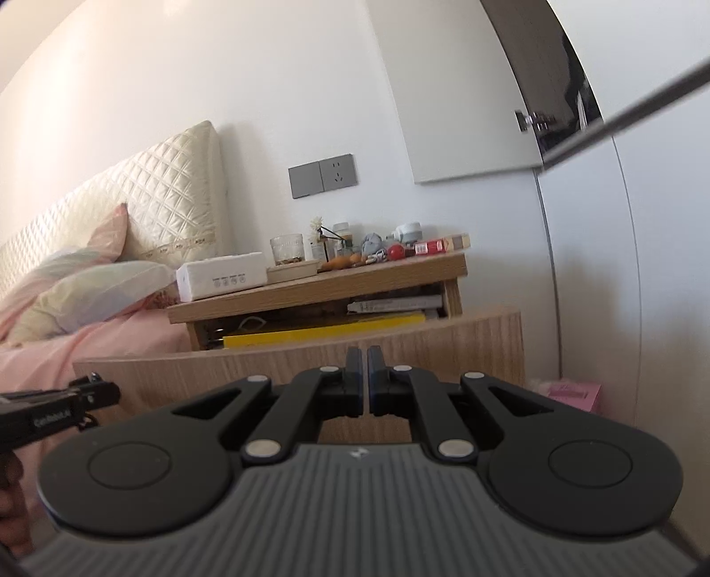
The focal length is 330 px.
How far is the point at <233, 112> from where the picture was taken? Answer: ~832 mm
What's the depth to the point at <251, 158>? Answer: ~836 mm
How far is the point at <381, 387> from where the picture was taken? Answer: ~96 mm
